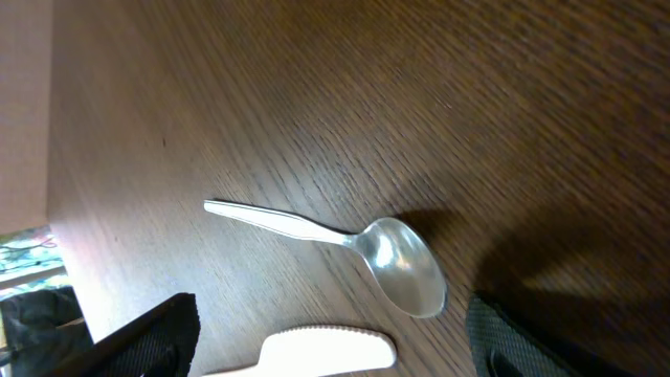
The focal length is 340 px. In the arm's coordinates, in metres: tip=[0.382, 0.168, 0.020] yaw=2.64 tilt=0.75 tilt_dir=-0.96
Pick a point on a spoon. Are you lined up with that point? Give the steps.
Spoon: at (394, 250)
Going straight down, the gripper lands at: (377, 283)
Gap right in the picture ~ 0.007 m
Gap up in the picture ~ 0.013 m
Picture right, in the arm's axes = (cos(yaw), sin(yaw)) = (cos(2.64), sin(2.64)) = (-0.877, 0.481)
Picture up, in the arm's axes = (-sin(yaw), cos(yaw)) = (-0.481, -0.877)
Move = gap right * picture right + gap up * picture up = 0.007 * (-0.877, 0.481) + 0.013 * (-0.481, -0.877) = (-0.012, -0.008) m
Goal = tip + move = (0.382, 0.168) + (-0.012, -0.008) = (0.370, 0.160) m
Distance to move = sqrt((-0.012)**2 + (-0.008)**2) = 0.014 m
Lined up (within 0.02 m)? 0.014 < 0.02, so yes
